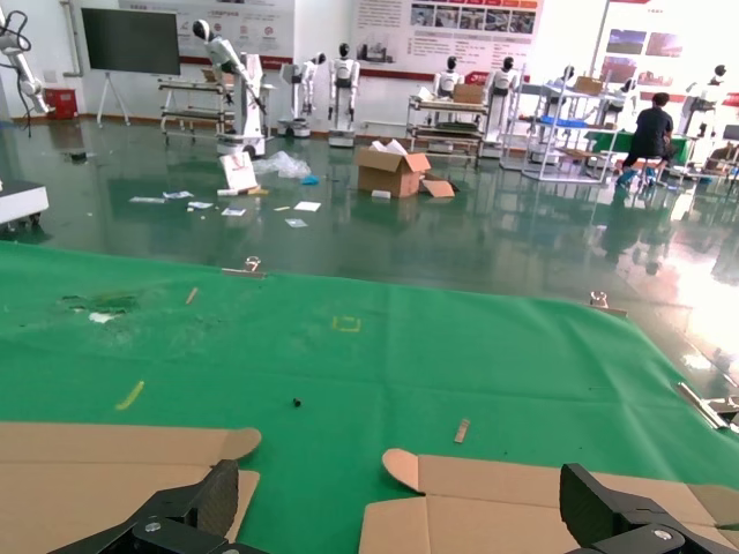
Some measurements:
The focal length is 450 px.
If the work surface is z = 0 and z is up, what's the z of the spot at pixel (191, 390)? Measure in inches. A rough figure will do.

0

